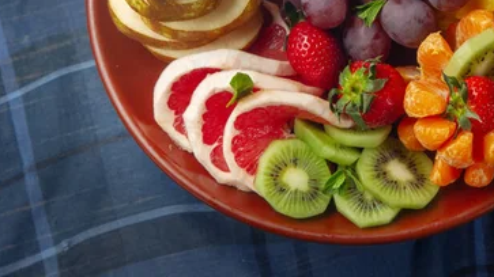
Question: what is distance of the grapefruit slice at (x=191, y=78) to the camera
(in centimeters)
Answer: 69.7 cm

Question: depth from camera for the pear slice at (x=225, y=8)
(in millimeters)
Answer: 691 mm

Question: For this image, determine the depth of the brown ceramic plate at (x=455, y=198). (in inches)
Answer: 27.8 in

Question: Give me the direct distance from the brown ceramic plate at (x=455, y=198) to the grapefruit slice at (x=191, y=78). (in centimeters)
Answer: 16.7 cm

